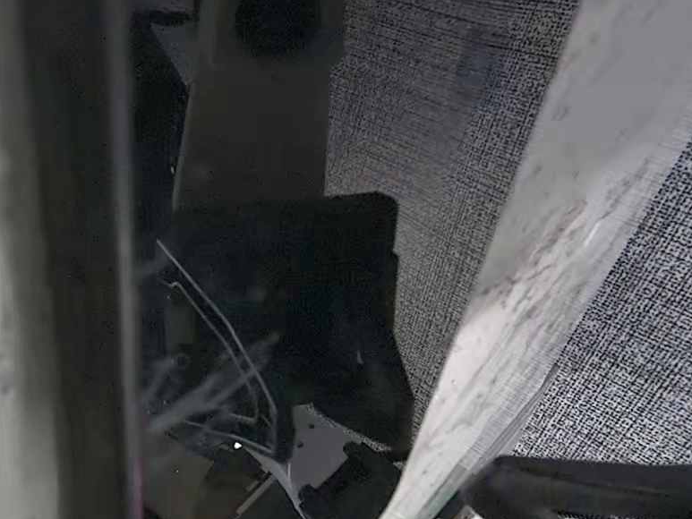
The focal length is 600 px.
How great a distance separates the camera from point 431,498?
359 millimetres

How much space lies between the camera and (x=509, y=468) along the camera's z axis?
142 mm

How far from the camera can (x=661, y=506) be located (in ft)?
0.460

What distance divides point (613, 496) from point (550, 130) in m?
0.085

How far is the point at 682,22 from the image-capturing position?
0.857 feet

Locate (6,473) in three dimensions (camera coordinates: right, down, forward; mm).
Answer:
(-34, 20, 53)

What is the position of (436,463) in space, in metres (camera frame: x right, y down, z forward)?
(0.043, 0.095, 0.312)

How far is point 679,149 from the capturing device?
0.512 meters

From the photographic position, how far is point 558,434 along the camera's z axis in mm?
690

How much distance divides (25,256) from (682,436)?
2.283ft

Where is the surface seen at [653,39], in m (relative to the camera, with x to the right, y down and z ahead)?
(0.085, -0.058, 0.231)

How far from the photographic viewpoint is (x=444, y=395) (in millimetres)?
236

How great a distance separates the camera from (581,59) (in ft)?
0.562

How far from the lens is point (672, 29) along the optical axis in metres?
0.250
